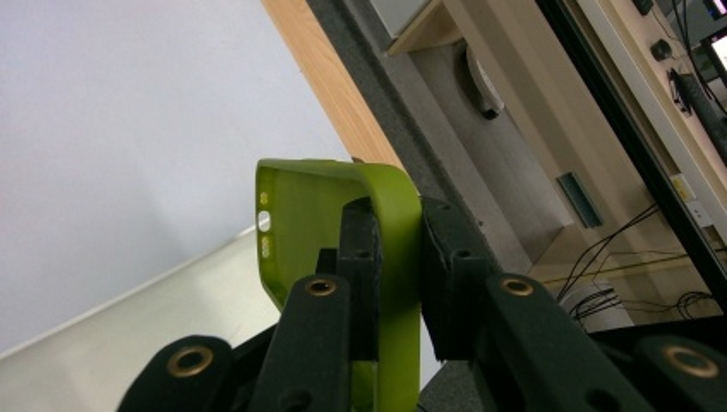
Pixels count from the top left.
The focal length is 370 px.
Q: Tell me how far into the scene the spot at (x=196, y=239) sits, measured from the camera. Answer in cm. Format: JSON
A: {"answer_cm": 33.5}
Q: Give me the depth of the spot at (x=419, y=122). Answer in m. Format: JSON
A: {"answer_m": 1.595}
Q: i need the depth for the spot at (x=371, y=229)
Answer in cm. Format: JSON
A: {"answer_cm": 8.6}
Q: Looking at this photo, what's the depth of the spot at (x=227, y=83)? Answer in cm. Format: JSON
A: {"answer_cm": 40.9}
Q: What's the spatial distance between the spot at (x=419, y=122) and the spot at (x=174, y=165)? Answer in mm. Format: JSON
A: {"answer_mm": 1354}
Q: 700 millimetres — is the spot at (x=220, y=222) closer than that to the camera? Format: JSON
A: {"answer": true}
